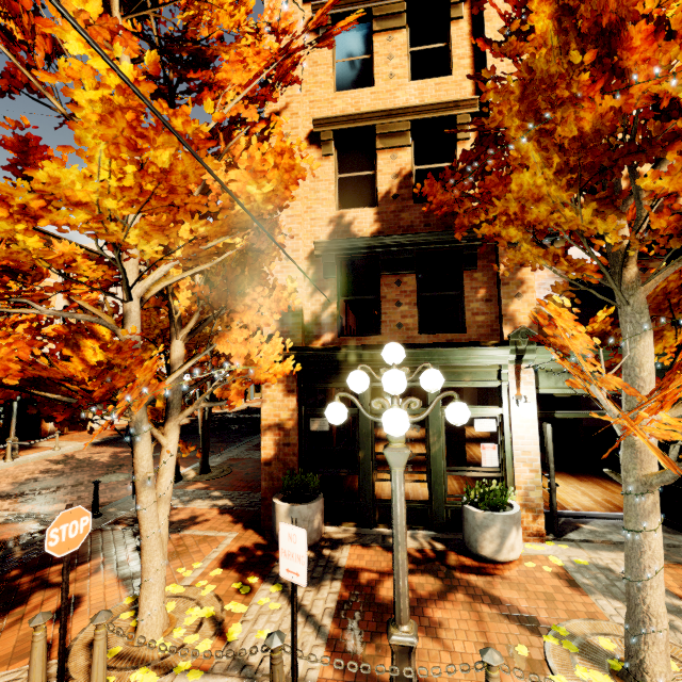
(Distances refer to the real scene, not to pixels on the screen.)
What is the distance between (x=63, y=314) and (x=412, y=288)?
614 centimetres

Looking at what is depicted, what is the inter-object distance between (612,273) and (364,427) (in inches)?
202

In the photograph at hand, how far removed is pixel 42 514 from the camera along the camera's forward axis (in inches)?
349

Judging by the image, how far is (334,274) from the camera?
786 centimetres

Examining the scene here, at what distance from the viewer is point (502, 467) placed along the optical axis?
707 centimetres

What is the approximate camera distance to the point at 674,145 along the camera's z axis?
270cm

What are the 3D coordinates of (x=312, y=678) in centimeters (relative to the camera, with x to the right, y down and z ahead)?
(-32, 377, 382)

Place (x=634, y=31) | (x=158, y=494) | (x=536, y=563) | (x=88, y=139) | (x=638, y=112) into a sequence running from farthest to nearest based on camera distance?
(x=536, y=563)
(x=158, y=494)
(x=638, y=112)
(x=634, y=31)
(x=88, y=139)

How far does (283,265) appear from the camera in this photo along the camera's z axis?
7867mm

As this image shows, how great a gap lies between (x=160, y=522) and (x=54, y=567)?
139 inches

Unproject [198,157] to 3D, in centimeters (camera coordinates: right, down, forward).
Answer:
(-101, -131, 243)

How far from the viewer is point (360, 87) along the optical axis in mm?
8352

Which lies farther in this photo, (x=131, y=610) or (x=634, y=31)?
(x=131, y=610)

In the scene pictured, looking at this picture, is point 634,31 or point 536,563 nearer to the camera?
point 634,31

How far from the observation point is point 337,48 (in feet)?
28.0

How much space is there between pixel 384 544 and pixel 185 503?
5.49m

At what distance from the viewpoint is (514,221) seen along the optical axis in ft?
13.6

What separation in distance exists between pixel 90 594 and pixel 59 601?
40cm

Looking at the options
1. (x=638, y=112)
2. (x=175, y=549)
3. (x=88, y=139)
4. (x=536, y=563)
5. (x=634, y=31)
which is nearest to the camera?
(x=88, y=139)

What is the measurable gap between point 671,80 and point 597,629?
615 cm

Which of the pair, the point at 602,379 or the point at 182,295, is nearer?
the point at 602,379

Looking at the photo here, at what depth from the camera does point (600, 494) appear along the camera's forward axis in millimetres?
9031

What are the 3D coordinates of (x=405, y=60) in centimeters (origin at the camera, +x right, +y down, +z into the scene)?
(153, -668, 811)
